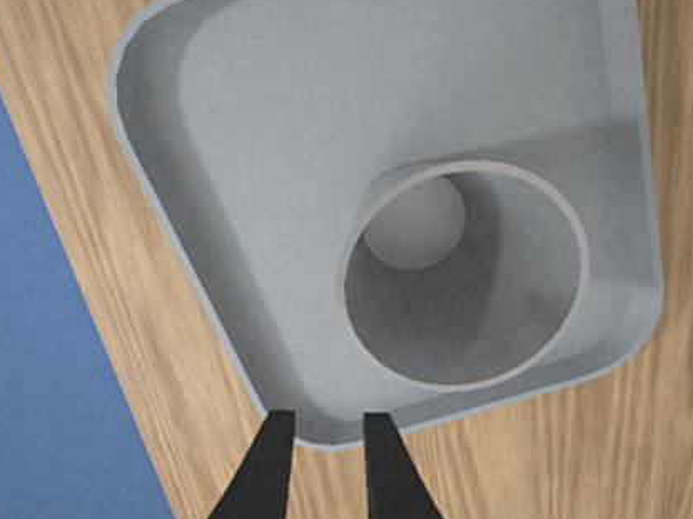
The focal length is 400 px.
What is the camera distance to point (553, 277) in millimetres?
158

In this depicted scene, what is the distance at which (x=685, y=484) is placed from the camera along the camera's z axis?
313 mm

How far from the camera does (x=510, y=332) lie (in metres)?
0.17

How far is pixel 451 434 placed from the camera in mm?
285

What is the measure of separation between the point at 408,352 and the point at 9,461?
1791 mm

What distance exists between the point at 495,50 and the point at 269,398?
0.23 m

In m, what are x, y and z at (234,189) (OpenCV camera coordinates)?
(-0.060, -0.038, 0.210)

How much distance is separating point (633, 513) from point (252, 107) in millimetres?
391

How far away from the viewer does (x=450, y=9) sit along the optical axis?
0.18 m

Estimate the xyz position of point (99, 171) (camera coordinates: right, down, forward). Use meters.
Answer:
(-0.131, -0.048, 0.205)

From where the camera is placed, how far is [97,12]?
178mm

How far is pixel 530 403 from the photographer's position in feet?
0.91

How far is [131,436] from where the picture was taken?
4.442ft

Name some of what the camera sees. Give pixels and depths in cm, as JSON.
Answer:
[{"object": "tray", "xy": [378, 84], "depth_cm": 19.4}, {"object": "cup", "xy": [460, 272], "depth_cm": 21.1}]
